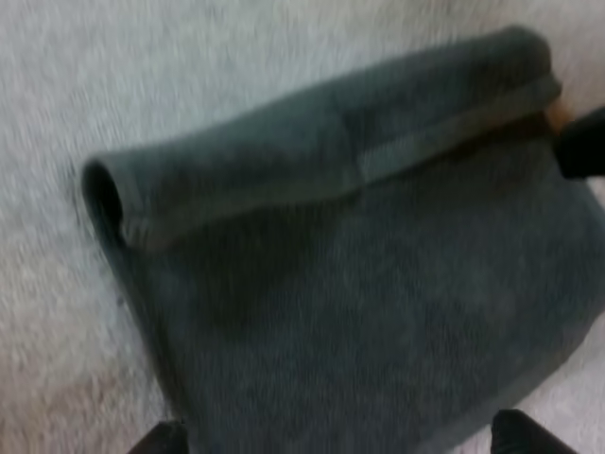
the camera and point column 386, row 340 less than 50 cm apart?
Yes
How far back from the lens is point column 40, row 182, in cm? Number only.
26
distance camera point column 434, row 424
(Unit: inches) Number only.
12
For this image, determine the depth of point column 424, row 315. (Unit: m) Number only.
0.31
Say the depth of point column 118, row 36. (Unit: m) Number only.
0.28
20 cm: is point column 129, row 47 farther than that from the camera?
Yes
